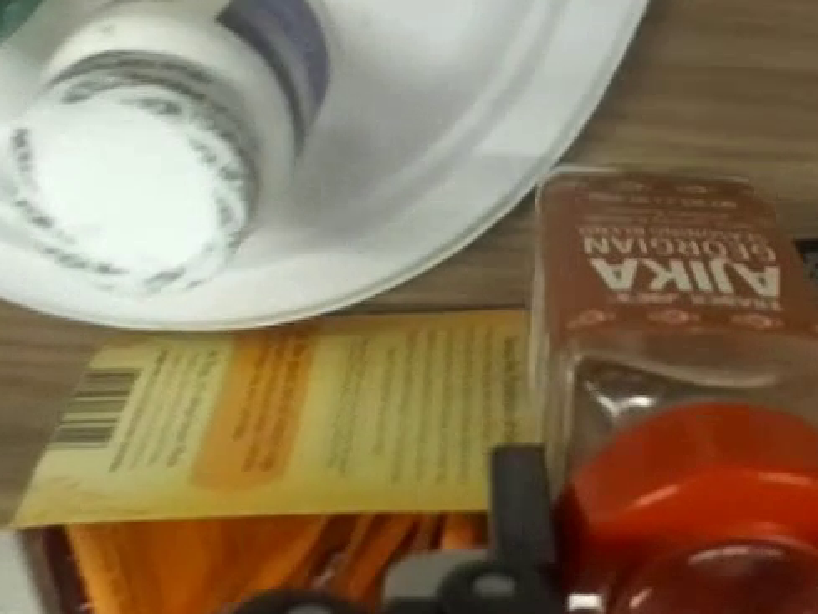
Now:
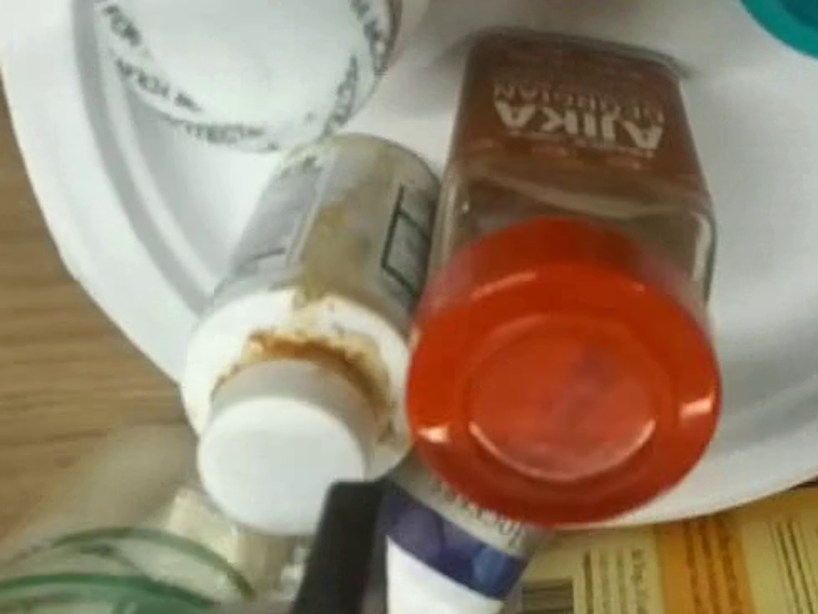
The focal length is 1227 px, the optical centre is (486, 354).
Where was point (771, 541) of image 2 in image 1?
[343, 354]
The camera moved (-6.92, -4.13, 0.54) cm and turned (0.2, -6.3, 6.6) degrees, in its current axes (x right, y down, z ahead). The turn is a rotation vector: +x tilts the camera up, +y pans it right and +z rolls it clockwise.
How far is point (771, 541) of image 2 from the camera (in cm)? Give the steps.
Same point in image 1: (343, 354)
Lens distortion: small
With the camera's turn undone = (343, 354) rotated by (-0.2, 6.3, -6.6) degrees = (479, 367)
Disparity in x = 479 - 771 = -292 px
Pixels from centre = 479 - 486 = -7 px
Depth = (focal length * move right - pixels from centre * move ahead) / disparity = (1227 * (-6.92) - (-7) * 0.54) / (-292) = (-8490.84 - (-3.78)) / (-292) = -8487.06 / (-292) = 29.1 cm
